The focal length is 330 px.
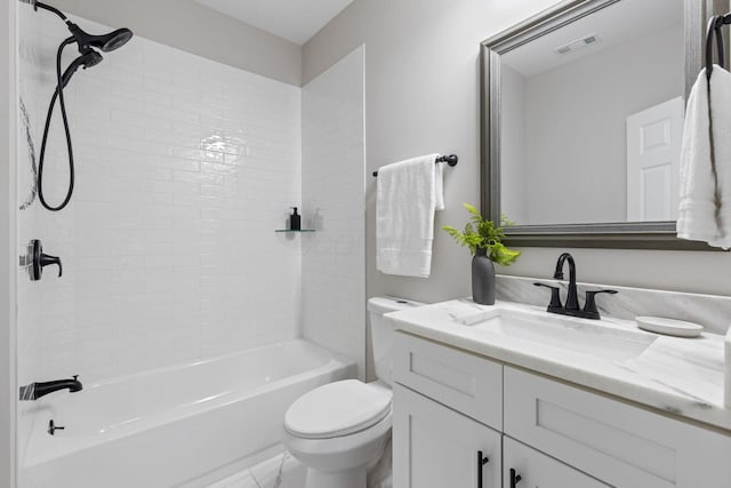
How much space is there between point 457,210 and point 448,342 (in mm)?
763

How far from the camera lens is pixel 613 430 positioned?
23.8 inches

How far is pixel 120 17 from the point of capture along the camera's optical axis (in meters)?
1.83

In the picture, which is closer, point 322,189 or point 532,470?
point 532,470

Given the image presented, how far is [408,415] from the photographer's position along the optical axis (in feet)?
3.33

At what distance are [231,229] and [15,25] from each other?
148 cm

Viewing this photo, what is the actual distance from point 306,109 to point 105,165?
134 cm

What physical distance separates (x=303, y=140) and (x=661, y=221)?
7.27 feet

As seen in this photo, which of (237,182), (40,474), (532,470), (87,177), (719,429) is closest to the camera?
(719,429)

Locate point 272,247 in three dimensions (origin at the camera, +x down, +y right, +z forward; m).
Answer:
(0.03, -0.69, 2.42)

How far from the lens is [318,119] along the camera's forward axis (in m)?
2.39

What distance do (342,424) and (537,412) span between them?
79cm

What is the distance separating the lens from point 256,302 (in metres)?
2.34

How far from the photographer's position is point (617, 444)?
60cm

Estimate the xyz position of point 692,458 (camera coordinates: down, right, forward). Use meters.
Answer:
(0.34, 0.52, 0.52)

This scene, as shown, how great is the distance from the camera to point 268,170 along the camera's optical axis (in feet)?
7.88

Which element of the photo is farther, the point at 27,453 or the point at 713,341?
the point at 27,453

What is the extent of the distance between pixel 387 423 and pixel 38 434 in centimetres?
141

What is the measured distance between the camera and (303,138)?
8.35 ft

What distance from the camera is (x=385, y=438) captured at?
1382 millimetres

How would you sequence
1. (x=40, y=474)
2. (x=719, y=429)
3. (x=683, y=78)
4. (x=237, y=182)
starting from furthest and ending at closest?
(x=237, y=182) > (x=40, y=474) > (x=683, y=78) > (x=719, y=429)

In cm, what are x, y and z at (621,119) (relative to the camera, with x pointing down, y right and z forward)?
(-39, 80, 102)

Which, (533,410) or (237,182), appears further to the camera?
(237,182)
